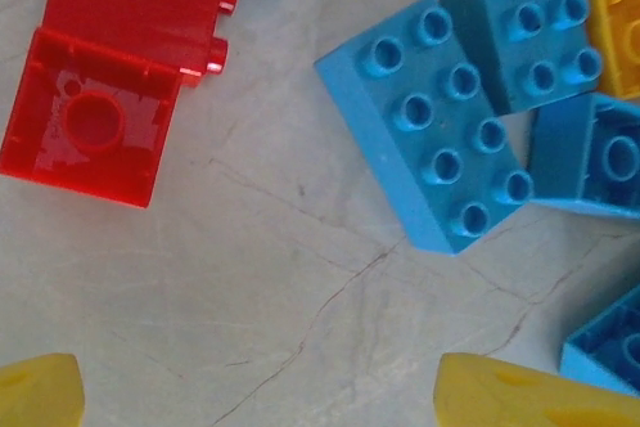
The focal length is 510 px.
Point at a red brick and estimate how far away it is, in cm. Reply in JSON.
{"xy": [115, 21], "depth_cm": 11.5}
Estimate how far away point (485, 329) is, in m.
0.16
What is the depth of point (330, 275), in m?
0.14
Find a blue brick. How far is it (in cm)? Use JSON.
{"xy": [431, 124], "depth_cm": 13.1}
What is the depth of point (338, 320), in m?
0.15
